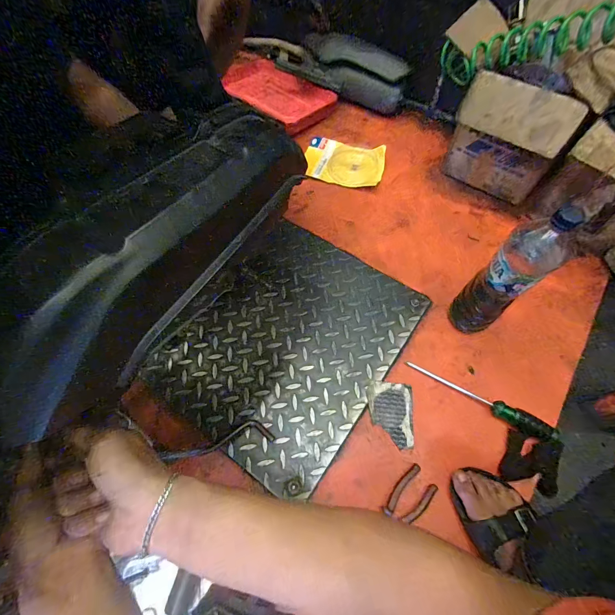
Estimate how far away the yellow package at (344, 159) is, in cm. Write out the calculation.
Edges: (304, 154), (385, 164)
True span parallel to the image plane ~ 23.4 cm
Span in pixels = sqrt((385 - 304)**2 + (164 - 154)**2) = 82 px
Focal length ~ 310 px
Depth = focal length * true span / span in pixels = 310 * 23.4 / 82 = 88.5 cm
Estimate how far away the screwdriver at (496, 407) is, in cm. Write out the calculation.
Edges: (407, 361), (550, 439)
True span parallel to the image plane ~ 30.7 cm
Span in pixels = sqrt((550 - 407)**2 + (439 - 361)**2) = 163 px
Depth = focal length * true span / span in pixels = 310 * 30.7 / 163 = 58.4 cm
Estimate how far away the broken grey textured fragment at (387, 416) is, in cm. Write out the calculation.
Edges: (396, 383), (399, 450)
True span parallel to the image plane ~ 12.6 cm
Span in pixels = sqrt((399 - 396)**2 + (450 - 383)**2) = 67 px
Depth = focal length * true span / span in pixels = 310 * 12.6 / 67 = 58.3 cm
